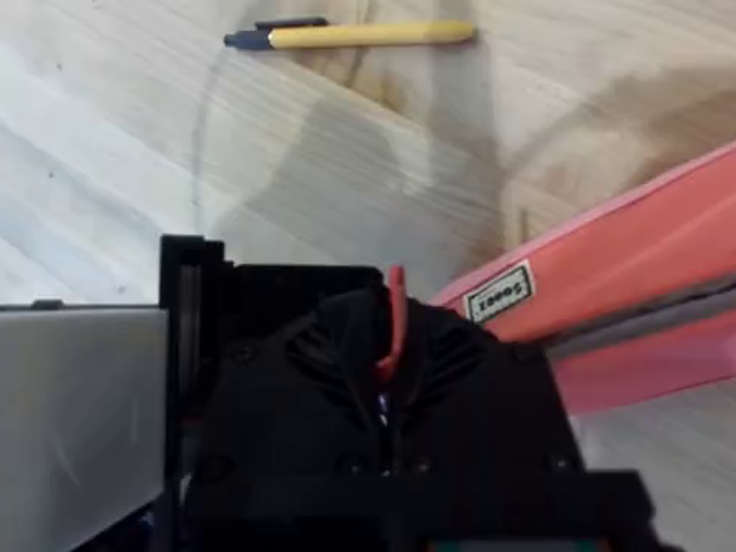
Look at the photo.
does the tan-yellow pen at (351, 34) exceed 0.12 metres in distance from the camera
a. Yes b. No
a
